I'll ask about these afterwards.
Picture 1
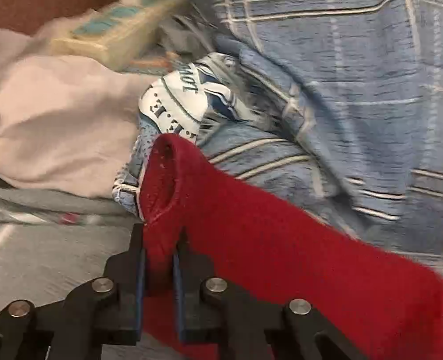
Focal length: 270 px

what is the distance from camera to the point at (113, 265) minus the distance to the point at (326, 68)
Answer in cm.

-9.1 centimetres

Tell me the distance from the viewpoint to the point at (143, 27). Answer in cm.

20.7 centimetres

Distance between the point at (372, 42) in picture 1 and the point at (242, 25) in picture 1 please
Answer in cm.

9.8 centimetres

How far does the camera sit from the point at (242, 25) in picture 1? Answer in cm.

18.2 centimetres

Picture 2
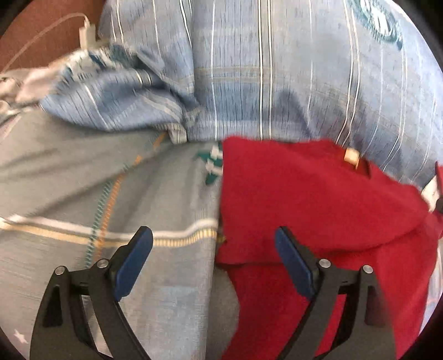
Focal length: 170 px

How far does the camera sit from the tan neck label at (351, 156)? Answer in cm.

20.7 centimetres

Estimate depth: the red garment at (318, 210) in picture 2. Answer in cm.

13.9 centimetres

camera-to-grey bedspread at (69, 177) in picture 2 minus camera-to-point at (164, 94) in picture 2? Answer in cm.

-9.3 centimetres

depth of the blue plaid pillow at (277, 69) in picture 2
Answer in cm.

18.8 centimetres

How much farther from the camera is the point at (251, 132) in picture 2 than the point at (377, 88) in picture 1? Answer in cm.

9.9 centimetres

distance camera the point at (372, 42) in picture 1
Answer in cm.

14.9 centimetres

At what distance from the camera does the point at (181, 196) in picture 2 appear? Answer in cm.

19.0 centimetres

